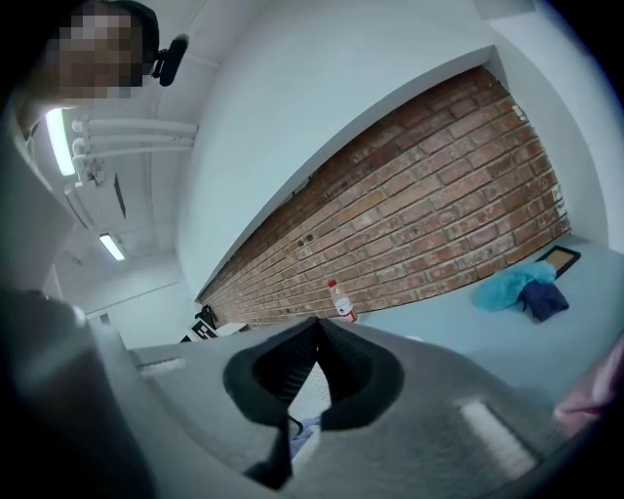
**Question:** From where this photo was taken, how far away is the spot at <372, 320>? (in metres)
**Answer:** 0.562

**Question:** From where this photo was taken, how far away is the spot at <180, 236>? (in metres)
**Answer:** 2.261

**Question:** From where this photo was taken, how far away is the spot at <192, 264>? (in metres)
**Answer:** 1.977

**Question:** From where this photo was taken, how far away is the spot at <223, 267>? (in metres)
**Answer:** 1.490

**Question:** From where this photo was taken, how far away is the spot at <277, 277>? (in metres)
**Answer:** 0.950

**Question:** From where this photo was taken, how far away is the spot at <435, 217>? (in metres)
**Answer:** 0.415

